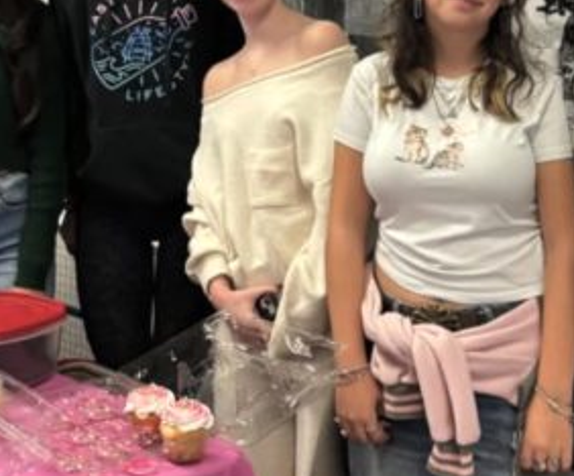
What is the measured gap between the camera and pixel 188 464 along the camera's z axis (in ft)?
5.02

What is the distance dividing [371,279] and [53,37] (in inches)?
31.5

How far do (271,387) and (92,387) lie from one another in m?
0.28

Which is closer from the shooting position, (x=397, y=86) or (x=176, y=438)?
(x=176, y=438)

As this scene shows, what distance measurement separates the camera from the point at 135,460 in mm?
1511

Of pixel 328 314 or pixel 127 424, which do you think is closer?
pixel 127 424

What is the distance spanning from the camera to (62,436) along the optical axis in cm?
155

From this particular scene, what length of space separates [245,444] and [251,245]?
441mm

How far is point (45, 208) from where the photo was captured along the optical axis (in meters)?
2.23

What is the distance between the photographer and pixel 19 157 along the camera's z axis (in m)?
2.21

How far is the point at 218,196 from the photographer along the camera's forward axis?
6.90 feet

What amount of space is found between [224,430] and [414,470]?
327mm

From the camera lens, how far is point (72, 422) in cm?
159

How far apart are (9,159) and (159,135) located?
0.29 m

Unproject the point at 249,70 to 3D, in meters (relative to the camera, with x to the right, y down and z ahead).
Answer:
(-0.06, -0.29, 2.09)

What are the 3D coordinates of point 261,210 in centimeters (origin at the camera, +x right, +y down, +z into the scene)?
(-4, -5, 206)

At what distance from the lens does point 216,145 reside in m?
2.09

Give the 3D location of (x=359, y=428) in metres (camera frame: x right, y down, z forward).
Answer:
(0.11, 0.29, 1.90)

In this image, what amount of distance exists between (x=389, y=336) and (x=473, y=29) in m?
0.47

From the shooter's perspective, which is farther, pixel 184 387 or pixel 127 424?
pixel 184 387

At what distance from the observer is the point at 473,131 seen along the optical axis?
176 centimetres
